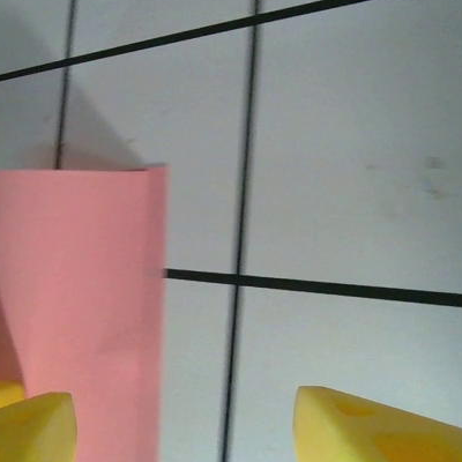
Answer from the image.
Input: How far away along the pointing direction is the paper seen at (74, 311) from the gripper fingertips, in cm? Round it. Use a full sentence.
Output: The remaining forward travel before the fingers are even with the paper seen at (74, 311) is 11 cm.
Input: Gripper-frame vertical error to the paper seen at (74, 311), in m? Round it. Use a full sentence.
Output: The TCP, moving up or down in the gripper's frame to center on the paper seen at (74, 311), needs to go 0.05 m down.
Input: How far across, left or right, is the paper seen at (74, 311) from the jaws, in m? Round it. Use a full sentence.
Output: Centering the tool tip on the paper seen at (74, 311) calls for a sideways translation of 0.05 m left.
